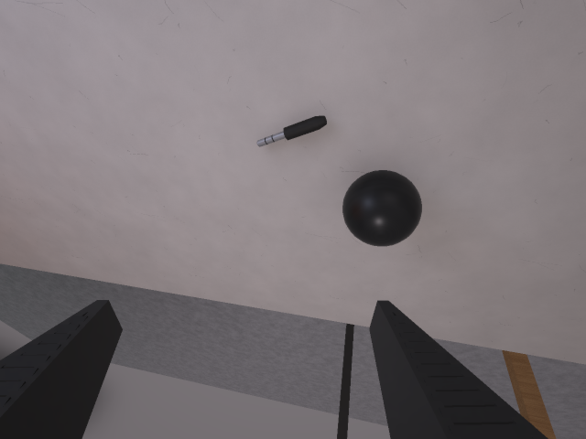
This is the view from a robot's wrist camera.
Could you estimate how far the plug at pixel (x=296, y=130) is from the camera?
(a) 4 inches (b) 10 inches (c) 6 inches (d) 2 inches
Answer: (b) 10 inches
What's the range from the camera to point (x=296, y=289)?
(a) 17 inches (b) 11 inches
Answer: (a) 17 inches
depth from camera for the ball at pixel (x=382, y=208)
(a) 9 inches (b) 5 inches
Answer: (a) 9 inches
